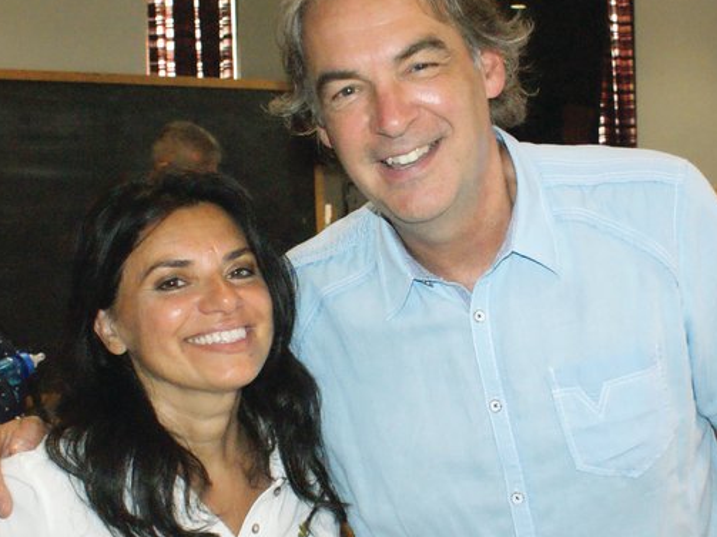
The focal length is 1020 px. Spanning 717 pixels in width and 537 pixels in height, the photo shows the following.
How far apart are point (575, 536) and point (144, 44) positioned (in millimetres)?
5382

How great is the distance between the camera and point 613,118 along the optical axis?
8.31 m

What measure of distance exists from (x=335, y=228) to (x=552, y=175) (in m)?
0.43

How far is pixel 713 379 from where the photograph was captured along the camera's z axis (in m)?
1.52

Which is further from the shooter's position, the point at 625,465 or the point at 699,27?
the point at 699,27

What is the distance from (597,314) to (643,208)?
0.18 meters

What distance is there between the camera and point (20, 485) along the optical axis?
1.45 meters

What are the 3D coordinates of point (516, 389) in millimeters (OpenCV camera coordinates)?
(236, 181, 1508)

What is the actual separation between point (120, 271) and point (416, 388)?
19.9 inches

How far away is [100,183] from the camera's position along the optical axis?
5.60m

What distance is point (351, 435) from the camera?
164 centimetres

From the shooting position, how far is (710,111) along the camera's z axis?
894 cm

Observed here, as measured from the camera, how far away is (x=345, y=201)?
262 inches

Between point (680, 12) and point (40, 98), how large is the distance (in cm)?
570

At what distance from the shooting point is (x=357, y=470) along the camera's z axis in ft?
5.33

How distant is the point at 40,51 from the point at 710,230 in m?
5.15

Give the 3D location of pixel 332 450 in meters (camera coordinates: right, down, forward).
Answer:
(-0.04, 0.30, 1.69)

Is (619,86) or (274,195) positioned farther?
(619,86)

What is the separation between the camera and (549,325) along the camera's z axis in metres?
1.52

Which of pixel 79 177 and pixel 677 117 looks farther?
pixel 677 117

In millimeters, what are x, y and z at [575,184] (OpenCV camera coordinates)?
(339, -131, 1579)

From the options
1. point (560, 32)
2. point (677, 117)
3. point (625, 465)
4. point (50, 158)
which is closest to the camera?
point (625, 465)

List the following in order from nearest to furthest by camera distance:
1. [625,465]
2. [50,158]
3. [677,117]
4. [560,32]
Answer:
[625,465] → [50,158] → [560,32] → [677,117]
